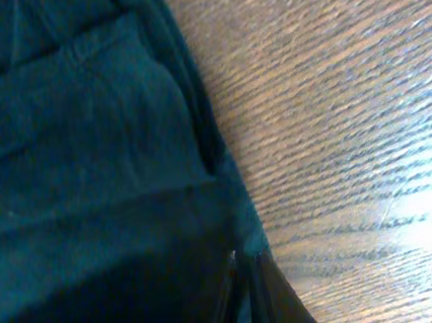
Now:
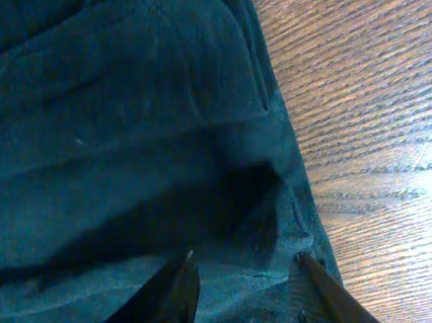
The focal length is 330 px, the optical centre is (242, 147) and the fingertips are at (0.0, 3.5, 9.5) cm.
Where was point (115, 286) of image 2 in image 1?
out of view
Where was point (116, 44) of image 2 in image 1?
[45, 107]
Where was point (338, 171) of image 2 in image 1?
[299, 232]
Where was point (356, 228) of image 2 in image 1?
[324, 291]
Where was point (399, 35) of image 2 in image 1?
[350, 88]
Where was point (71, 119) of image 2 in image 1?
out of view
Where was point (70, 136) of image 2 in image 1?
[0, 208]
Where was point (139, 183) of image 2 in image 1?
[86, 254]
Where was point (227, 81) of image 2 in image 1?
[171, 143]
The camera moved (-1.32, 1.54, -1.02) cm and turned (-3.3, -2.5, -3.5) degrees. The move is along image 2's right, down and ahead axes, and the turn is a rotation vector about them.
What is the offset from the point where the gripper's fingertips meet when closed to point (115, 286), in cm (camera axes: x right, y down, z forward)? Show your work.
Same point in image 1: out of view, so can't triangulate
Estimated depth ≈ 16.5 cm
Right of the camera = (x - centre x) × depth / focal length = (115 - 242) × 16.5 / 330 = -6.3 cm
Down from the camera = (y - centre y) × depth / focal length = (286 - 147) × 16.5 / 330 = 7.0 cm
Offset = (right, down, depth) - fingertips = (-6.3, 7.0, 16.5) - (0.0, 3.5, 9.5) = (-6.3, 3.5, 7.0) cm
Between the fingers? no
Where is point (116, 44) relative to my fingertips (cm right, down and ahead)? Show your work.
Same point in image 1: (45, 107)
Lens distortion: small
Corrected for the turn = (45, 107) rotated by (3.3, 2.5, 3.5) degrees = (66, 77)
Disparity in x = 66 - 116 = -50 px
Pixels from centre = 66 - 242 = -176 px
Depth = (focal length × move right - pixels from centre × move ahead) / disparity = (330 × (-1.32) - (-176) × (-1.02)) / (-50) = (-435.6 - 179.52) / (-50) = -615.12 / (-50) = 12.3 cm
Right of the camera = (x - centre x) × depth / focal length = (116 - 242) × 12.3 / 330 = -4.7 cm
Down from the camera = (y - centre y) × depth / focal length = (44 - 147) × 12.3 / 330 = -3.8 cm
Offset = (right, down, depth) - fingertips = (-4.7, -3.8, 12.3) - (0.0, 3.5, 9.5) = (-4.7, -7.3, 2.8) cm
Between the fingers? no
